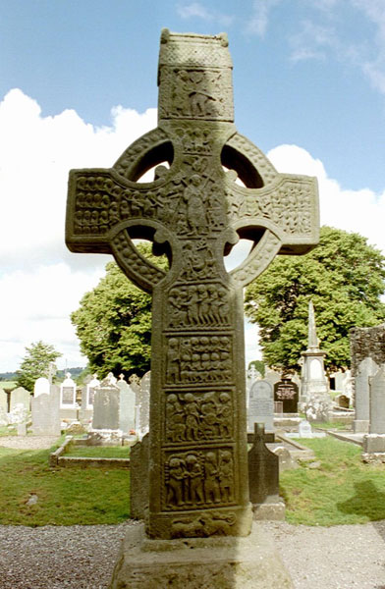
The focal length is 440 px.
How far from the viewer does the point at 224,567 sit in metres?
2.51

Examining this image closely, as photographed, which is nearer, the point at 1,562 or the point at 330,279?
the point at 1,562

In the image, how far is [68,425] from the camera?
58.6 ft

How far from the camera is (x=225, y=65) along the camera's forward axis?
3354mm

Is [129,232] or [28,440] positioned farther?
[28,440]

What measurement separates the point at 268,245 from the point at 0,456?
10840 mm

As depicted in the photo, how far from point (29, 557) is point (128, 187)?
15.5 feet

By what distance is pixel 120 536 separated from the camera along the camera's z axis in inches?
237

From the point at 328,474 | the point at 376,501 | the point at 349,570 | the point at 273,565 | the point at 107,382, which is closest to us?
the point at 273,565

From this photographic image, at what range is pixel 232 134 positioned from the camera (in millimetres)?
3307

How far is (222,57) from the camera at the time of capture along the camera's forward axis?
3.35 meters

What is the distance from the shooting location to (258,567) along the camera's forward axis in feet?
8.24

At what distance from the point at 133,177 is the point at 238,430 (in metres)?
1.99

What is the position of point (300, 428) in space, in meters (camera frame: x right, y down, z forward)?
(3.57, 4.45, 14.45)

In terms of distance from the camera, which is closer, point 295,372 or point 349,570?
point 349,570

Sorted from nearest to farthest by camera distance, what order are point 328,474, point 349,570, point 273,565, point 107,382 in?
point 273,565
point 349,570
point 328,474
point 107,382

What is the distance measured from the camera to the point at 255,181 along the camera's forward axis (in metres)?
3.51

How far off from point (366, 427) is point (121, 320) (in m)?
18.9

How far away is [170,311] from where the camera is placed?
3023mm

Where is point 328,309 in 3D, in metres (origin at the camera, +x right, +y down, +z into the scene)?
(8.70, 0.97, 27.86)

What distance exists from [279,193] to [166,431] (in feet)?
6.49

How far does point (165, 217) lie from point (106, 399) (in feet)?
33.8

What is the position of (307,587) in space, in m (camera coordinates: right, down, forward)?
(1.17, 2.96, 4.40)
